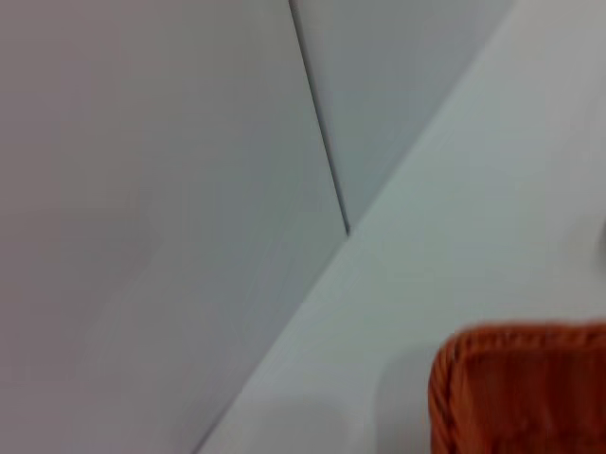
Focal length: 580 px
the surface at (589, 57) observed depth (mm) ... 503
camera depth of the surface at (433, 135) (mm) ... 487
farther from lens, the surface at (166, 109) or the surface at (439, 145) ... surface at (439, 145)
